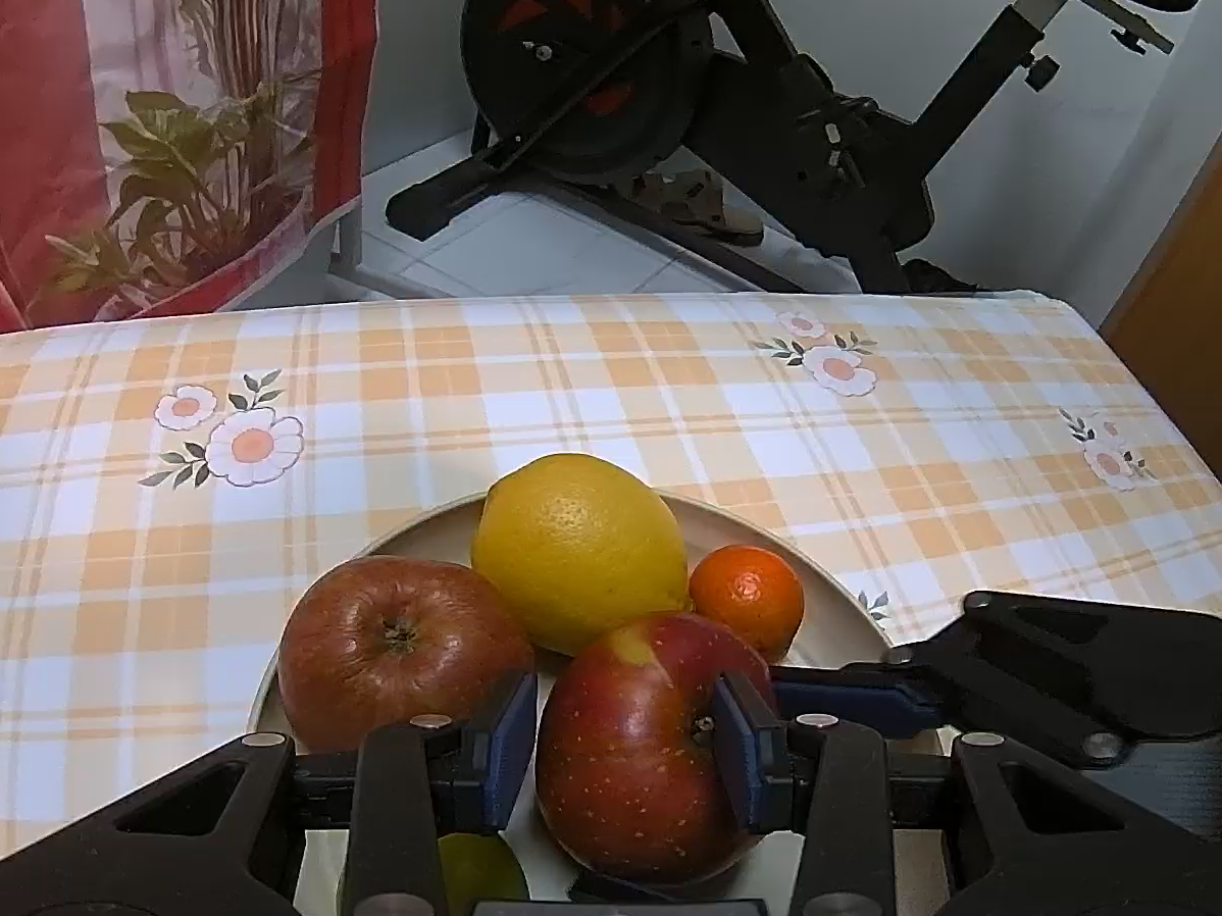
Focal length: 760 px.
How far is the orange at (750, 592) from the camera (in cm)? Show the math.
Real size ≈ 3.5 cm
Opposite edges: (703, 559), (798, 626)
Size in the image = √((798 − 703)² + (626 − 559)²) = 116 px
Depth = focal length × real size ÷ size in the image = 760 × 3.5 ÷ 116 = 22.9 cm
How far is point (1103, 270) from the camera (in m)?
1.076
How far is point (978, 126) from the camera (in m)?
1.067
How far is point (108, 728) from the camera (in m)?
0.186
